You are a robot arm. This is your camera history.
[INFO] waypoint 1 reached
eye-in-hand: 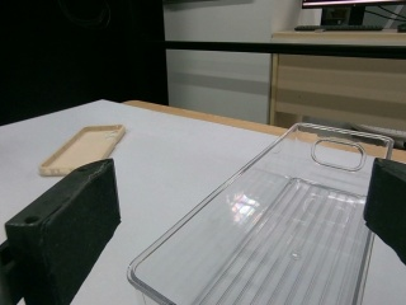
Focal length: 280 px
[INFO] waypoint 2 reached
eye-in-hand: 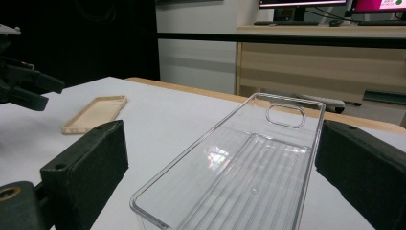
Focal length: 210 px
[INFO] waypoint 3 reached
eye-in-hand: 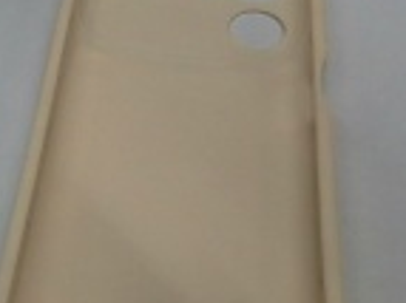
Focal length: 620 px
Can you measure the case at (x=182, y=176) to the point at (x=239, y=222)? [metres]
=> 0.02
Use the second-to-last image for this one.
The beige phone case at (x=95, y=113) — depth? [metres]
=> 0.44
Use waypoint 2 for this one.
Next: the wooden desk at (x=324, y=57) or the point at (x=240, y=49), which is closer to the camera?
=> wooden desk at (x=324, y=57)
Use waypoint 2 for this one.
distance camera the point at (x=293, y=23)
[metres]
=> 1.45
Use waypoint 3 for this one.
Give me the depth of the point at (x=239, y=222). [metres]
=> 0.16
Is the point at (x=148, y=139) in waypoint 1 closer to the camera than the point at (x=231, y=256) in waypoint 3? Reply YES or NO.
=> NO.
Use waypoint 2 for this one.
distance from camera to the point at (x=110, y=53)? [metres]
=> 1.57
